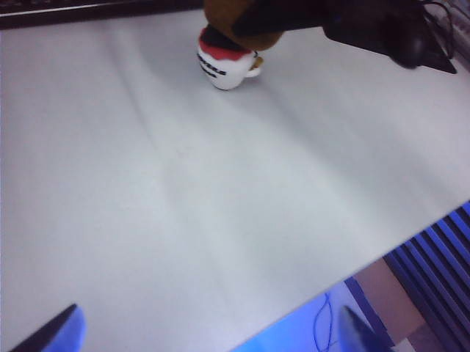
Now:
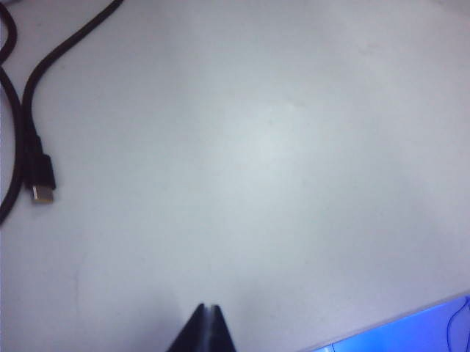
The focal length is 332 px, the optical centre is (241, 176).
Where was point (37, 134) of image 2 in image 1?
out of view
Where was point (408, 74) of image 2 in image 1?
[215, 169]
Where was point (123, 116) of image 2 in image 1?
out of view
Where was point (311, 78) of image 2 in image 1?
[137, 180]
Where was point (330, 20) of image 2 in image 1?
[156, 125]
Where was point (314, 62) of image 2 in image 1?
[141, 165]
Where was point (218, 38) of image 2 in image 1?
[54, 149]
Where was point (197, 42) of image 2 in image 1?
[33, 154]
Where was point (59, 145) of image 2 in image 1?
out of view
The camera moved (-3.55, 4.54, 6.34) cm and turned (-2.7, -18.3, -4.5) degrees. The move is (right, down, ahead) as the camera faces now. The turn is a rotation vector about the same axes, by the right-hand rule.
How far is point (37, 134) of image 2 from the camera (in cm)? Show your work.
Same point in image 1: out of view, so can't triangulate
Depth by eye: about 16.0 cm
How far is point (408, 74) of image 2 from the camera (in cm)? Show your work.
Same point in image 1: (215, 169)
Lens distortion: small
Corrected for the turn = (215, 169) rotated by (2.7, 18.3, 4.5) degrees = (324, 155)
Parallax in x = 324 - 408 = -84 px
Pixels from centre = 324 - 241 = 83 px
Depth = (focal length * move right - pixels from centre * move ahead) / parallax = (332 * (-3.55) - 83 * 6.34) / (-84) = (-1178.6 - 526.22) / (-84) = -1704.82 / (-84) = 20.3 cm
